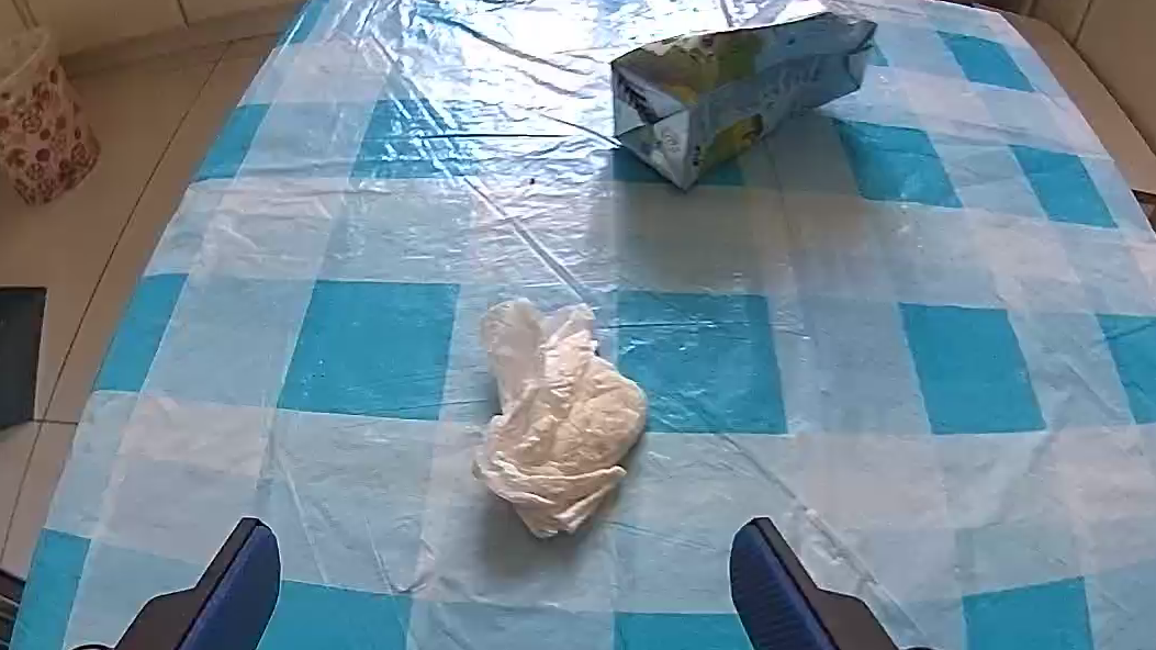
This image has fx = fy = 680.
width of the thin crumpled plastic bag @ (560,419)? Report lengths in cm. 4.4 cm.
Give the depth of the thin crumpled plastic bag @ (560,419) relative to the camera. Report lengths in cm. 19.3 cm.
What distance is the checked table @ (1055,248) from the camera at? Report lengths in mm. 232 mm.
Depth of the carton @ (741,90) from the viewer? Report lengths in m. 0.246 m.
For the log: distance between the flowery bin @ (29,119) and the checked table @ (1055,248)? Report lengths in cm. 122.6 cm.
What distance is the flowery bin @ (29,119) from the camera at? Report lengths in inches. 33.3 in.
